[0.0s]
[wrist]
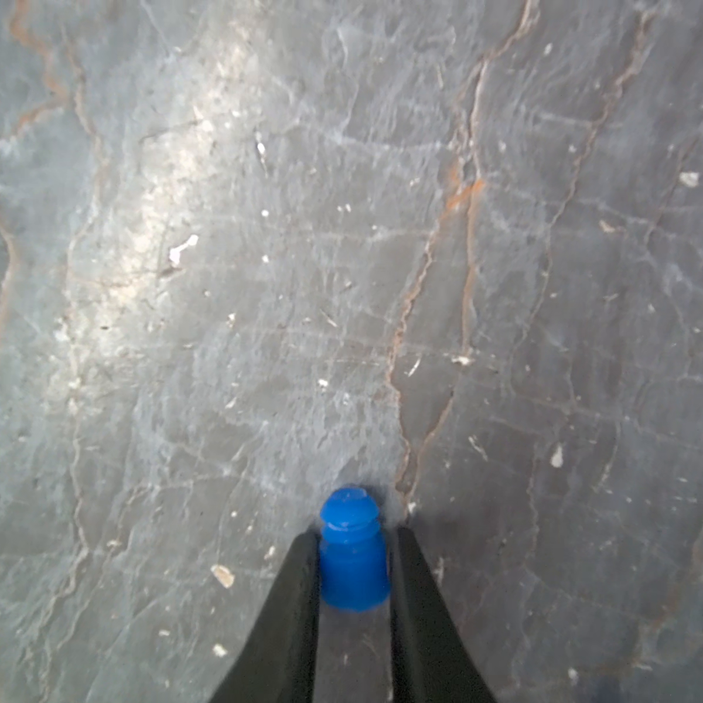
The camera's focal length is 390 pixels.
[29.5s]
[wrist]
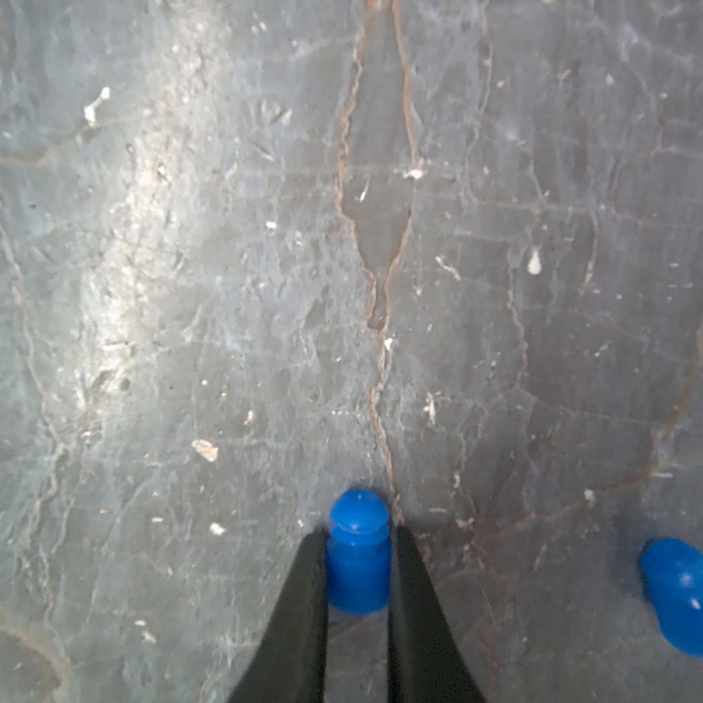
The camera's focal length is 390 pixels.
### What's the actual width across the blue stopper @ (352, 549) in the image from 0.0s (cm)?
About 1.6 centimetres.

